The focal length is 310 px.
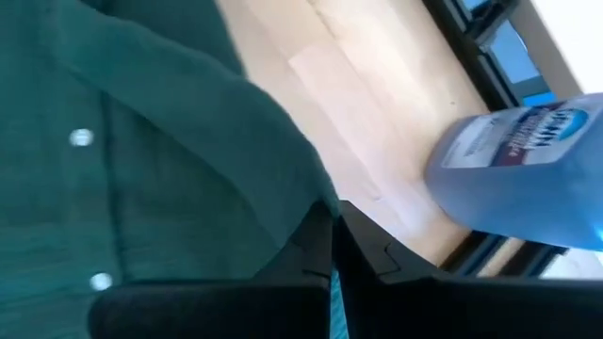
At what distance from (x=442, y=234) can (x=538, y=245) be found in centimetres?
12.6

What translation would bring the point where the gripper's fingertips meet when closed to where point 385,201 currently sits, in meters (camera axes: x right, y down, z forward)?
(0.065, 0.009, 0.167)

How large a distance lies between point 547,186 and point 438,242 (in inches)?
4.56

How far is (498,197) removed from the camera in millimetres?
230

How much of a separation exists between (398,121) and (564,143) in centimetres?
12.1

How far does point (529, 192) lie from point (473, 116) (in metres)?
0.108

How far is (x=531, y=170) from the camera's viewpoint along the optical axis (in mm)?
205

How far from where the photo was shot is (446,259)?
295 mm

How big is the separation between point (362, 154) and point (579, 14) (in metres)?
0.305

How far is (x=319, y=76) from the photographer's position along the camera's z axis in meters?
0.258

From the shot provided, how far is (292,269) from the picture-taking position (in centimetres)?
6.1

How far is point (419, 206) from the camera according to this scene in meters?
0.287

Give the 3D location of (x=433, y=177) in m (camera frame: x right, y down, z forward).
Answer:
(0.119, 0.006, 0.275)

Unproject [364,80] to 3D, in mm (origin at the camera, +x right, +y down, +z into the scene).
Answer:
(55, -80, 271)

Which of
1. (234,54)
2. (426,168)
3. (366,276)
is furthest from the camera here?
(426,168)

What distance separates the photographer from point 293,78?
25.1 cm

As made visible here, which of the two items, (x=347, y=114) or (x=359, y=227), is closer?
(x=359, y=227)

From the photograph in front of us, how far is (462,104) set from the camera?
303mm

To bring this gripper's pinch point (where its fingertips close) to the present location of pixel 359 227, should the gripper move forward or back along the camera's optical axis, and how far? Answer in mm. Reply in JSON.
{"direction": "back", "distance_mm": 27}

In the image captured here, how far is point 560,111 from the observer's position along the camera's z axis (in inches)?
8.50

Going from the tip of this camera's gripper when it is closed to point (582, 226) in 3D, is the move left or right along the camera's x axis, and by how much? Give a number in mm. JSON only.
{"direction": "right", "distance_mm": 167}

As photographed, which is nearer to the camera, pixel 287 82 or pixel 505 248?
pixel 287 82

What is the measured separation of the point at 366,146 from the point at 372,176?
27mm

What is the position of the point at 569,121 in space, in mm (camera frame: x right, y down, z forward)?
(181, -33, 204)

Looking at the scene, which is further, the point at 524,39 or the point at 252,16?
the point at 524,39

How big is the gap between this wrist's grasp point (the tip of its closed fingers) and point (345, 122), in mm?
169

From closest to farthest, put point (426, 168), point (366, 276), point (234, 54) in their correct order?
point (366, 276) < point (234, 54) < point (426, 168)
